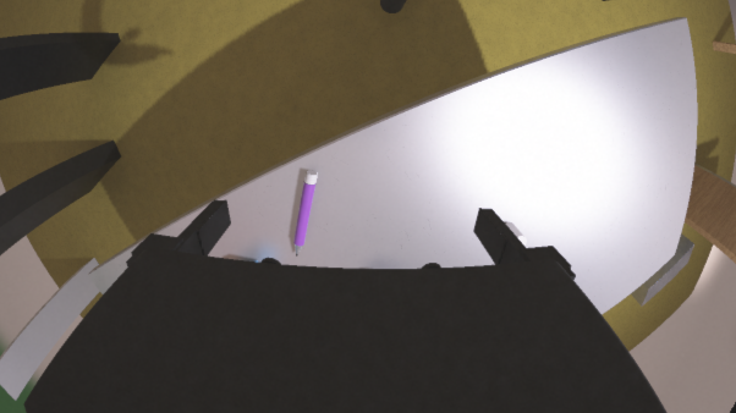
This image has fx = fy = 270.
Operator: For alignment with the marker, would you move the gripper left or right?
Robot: left
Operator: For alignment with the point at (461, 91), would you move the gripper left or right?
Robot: right
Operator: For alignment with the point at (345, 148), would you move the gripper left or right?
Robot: left
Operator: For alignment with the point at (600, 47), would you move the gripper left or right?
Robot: right
